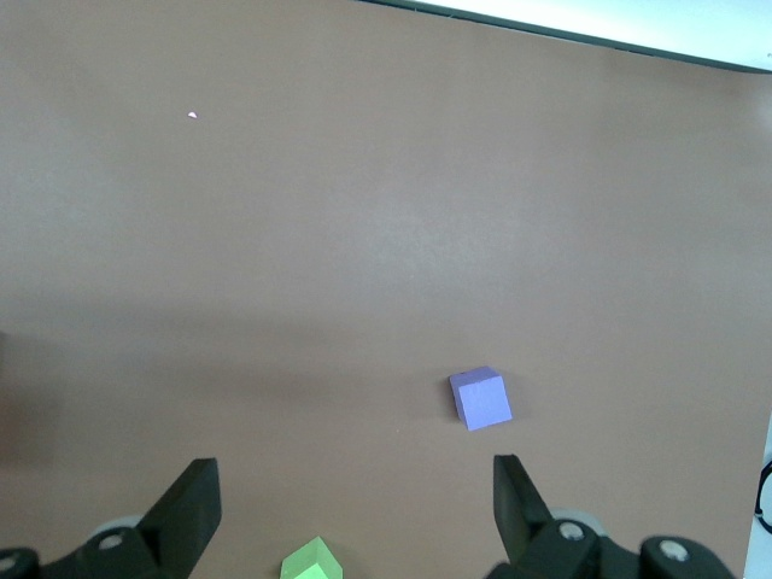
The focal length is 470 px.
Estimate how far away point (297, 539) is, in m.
0.645
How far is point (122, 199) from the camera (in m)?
0.605
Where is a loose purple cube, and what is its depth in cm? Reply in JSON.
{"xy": [481, 398], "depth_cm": 59.3}
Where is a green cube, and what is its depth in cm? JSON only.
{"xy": [313, 561], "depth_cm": 59.8}
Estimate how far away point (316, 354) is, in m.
0.633
